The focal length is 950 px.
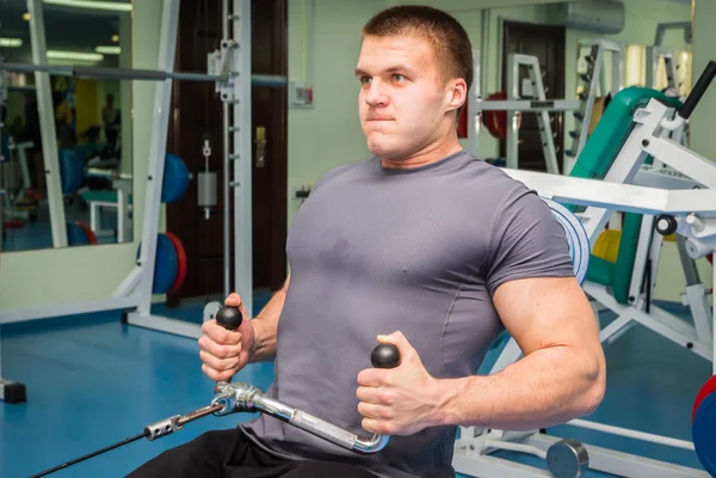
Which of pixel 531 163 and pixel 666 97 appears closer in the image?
pixel 666 97

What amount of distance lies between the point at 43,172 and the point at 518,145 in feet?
10.3

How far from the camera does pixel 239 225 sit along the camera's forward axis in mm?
4715

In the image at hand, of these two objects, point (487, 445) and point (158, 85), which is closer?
point (487, 445)

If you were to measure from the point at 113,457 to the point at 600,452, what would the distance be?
5.31 ft

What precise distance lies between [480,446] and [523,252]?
1836mm

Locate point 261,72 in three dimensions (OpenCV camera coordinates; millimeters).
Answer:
(-644, -1117, 6359)

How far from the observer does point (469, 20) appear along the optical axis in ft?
21.5

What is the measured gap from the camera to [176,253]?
5207 millimetres

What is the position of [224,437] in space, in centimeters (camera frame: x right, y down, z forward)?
(-22, 33, 157)

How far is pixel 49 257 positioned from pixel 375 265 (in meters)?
4.29

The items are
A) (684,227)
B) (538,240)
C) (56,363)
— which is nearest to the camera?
(538,240)

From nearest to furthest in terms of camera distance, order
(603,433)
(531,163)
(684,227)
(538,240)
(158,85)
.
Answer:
(538,240), (684,227), (603,433), (158,85), (531,163)

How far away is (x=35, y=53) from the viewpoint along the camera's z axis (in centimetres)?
516

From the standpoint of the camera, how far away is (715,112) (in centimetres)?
561

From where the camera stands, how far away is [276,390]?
1590 millimetres

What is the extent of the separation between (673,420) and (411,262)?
2.60m

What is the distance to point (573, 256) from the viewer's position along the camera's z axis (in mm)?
1723

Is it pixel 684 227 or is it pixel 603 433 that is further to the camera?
pixel 603 433

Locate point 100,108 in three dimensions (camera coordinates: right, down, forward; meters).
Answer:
(-1.50, -0.76, 5.52)

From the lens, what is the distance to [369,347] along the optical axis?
57.7 inches

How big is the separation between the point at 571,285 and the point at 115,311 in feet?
15.2

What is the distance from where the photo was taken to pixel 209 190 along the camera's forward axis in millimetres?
5094
